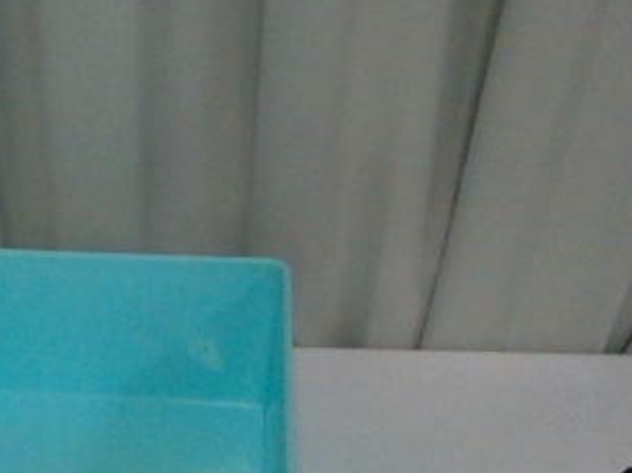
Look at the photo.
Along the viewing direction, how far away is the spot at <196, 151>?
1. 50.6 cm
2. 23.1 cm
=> 1.
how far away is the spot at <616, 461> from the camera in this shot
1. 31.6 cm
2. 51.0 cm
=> 2.
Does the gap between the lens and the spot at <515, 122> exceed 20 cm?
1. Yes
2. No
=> 1.
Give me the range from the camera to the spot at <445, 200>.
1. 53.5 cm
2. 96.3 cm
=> 1.
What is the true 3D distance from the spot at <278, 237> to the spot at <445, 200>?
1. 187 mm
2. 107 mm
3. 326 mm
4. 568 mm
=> 2.
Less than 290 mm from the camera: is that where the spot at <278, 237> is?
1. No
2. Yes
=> 1.
